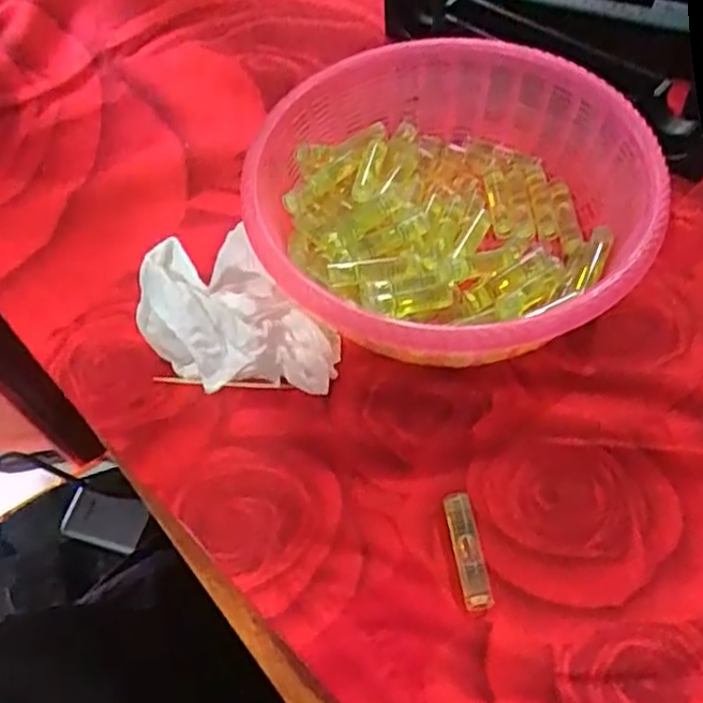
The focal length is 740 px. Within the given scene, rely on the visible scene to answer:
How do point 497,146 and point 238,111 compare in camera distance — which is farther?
point 238,111

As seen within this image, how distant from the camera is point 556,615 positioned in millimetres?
258

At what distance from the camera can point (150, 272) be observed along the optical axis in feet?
0.905

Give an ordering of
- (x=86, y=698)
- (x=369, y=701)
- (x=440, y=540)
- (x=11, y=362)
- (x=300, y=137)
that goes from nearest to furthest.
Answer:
(x=369, y=701)
(x=440, y=540)
(x=86, y=698)
(x=300, y=137)
(x=11, y=362)

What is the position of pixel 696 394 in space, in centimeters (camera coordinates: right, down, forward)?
(13.7, 1.7, 29.5)

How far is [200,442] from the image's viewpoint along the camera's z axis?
29.7 centimetres

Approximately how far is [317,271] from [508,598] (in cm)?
14.7

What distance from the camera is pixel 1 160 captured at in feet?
1.297

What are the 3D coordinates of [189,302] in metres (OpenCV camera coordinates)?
(-0.058, -0.017, 0.264)

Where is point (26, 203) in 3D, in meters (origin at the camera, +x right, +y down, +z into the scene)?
(-0.165, -0.075, 0.378)

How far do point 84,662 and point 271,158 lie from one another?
0.233 metres

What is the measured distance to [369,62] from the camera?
13.82 inches

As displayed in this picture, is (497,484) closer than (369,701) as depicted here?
No

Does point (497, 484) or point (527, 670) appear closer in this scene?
point (527, 670)

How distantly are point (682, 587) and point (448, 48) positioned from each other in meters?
0.257

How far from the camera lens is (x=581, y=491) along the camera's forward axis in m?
0.281

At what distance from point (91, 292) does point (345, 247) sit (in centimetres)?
12.0

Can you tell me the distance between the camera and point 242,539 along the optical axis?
0.910ft

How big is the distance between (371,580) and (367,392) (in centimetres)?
7.4

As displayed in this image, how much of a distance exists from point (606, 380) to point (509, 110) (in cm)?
14.6

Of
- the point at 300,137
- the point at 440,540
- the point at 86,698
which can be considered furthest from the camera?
the point at 300,137

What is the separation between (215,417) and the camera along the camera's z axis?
303 mm

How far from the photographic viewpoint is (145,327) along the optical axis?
296mm
